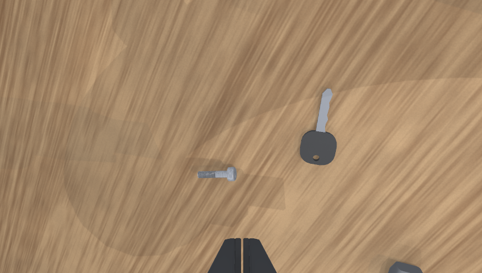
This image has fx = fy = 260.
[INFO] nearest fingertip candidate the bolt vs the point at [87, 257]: The bolt
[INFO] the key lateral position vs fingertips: Right: 4.8cm
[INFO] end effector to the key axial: 6.4cm
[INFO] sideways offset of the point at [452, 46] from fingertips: Right: 10.9cm
